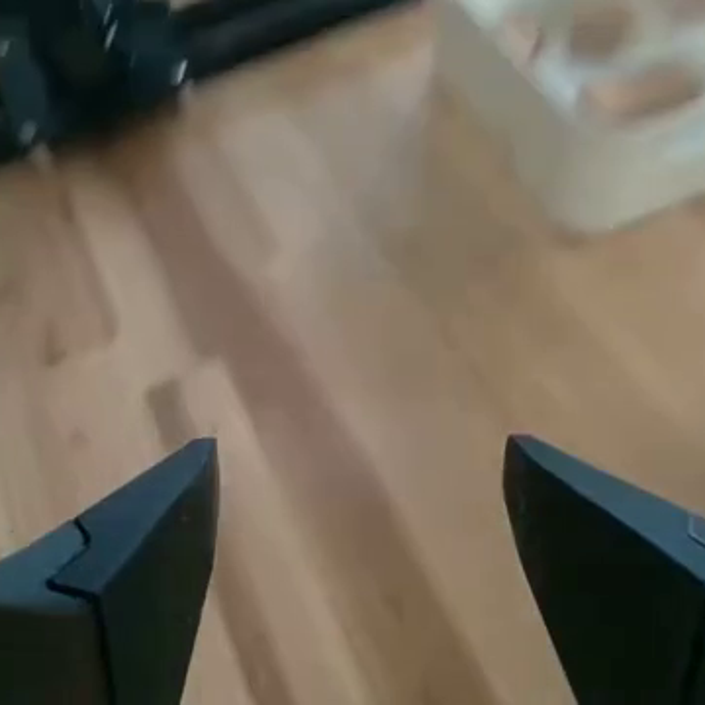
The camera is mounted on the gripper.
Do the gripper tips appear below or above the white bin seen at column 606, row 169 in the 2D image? Below
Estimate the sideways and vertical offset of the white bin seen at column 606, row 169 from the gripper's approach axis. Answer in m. Right by 0.130 m, up by 0.032 m
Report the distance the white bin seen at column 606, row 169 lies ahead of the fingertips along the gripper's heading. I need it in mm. 216 mm
